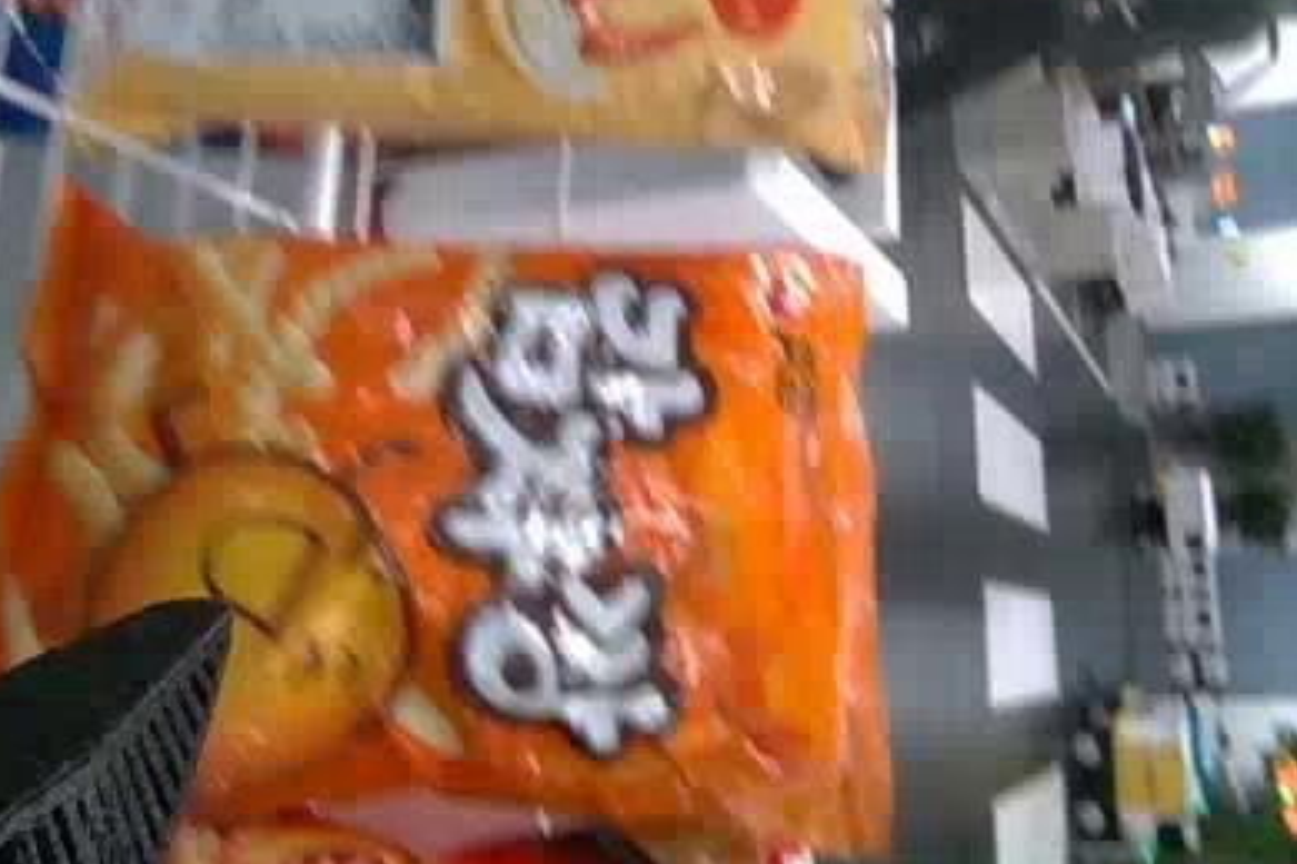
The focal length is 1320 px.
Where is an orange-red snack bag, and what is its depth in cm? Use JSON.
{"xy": [525, 512], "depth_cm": 31.7}
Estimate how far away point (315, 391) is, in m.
0.32
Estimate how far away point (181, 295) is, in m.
0.33
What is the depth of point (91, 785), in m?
0.12
